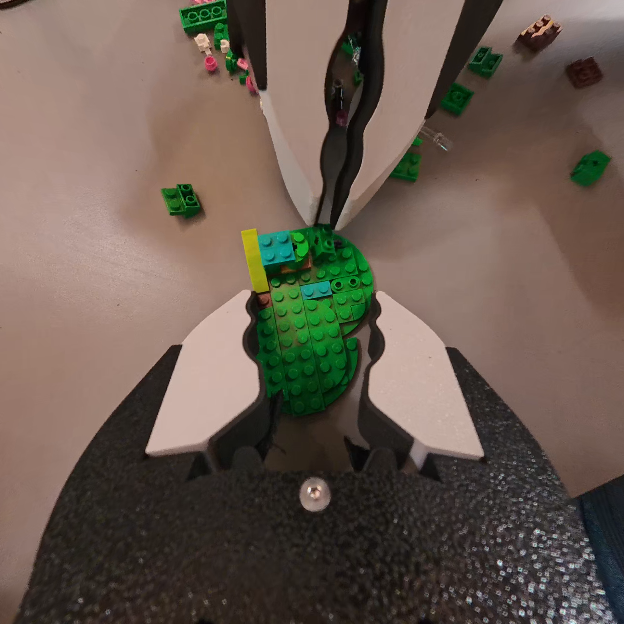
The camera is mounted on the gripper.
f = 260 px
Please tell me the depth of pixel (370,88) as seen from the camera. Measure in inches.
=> It's about 3.9 in away.
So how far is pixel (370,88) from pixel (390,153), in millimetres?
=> Roughly 24 mm.
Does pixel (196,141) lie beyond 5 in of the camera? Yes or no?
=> yes
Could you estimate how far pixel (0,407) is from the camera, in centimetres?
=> Its depth is about 13.5 cm.
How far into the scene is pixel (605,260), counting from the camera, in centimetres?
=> It's about 14.9 cm away.
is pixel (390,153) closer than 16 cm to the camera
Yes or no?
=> yes
